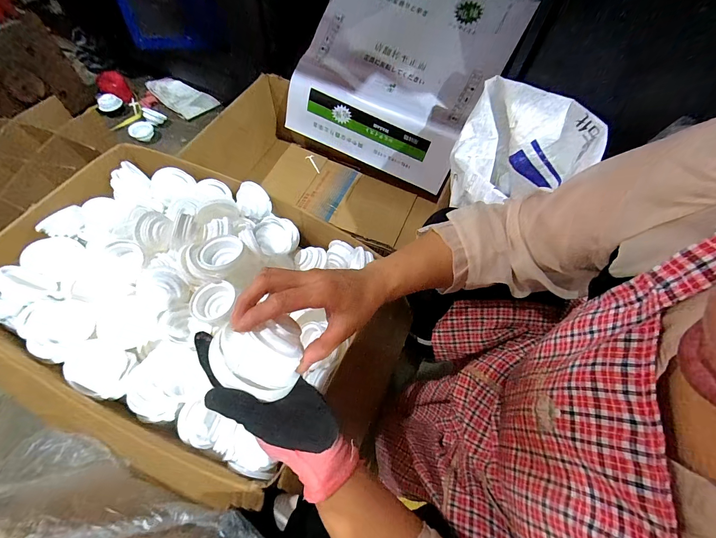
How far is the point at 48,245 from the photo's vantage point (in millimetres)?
605

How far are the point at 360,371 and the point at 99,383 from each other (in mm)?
525

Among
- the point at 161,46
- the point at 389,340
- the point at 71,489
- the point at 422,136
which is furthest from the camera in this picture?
the point at 161,46

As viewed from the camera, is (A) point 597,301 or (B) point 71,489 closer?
(A) point 597,301

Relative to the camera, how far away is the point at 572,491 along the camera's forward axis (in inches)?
9.18

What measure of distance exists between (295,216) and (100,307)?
388mm

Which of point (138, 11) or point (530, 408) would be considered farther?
point (138, 11)

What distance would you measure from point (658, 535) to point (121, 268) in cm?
73.9

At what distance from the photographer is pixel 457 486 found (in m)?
0.39

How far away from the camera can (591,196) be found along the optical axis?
0.946 feet

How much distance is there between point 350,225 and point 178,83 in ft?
3.01

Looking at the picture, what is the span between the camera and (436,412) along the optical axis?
61.4 centimetres

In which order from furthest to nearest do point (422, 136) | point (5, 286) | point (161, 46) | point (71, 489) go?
1. point (161, 46)
2. point (422, 136)
3. point (5, 286)
4. point (71, 489)

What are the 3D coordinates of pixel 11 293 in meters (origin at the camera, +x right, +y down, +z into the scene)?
(-0.599, 0.042, 0.545)

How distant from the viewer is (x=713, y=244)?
189mm

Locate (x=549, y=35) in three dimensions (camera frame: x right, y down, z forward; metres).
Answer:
(0.429, -0.522, 0.705)

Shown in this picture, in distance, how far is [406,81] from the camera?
98.4cm

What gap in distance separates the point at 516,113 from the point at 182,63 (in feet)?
4.05

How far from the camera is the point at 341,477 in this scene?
279 mm

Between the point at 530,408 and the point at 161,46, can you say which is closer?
the point at 530,408

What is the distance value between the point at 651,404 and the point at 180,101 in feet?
5.09

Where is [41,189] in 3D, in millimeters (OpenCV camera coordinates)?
(-891, -223, 888)

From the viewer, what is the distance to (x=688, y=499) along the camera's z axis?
168 mm
